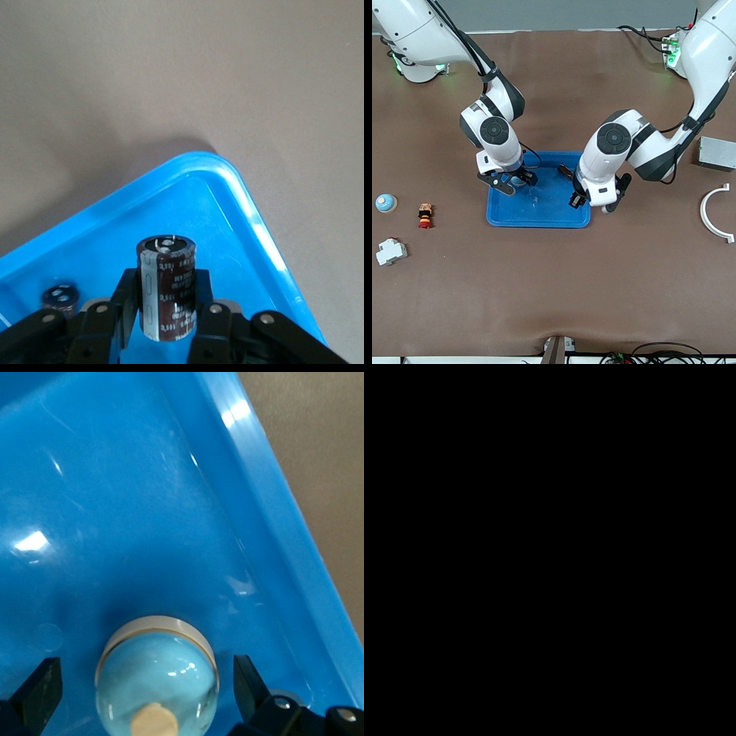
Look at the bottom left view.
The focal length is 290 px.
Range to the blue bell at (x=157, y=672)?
125mm

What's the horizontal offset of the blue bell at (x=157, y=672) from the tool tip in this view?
right: 6mm

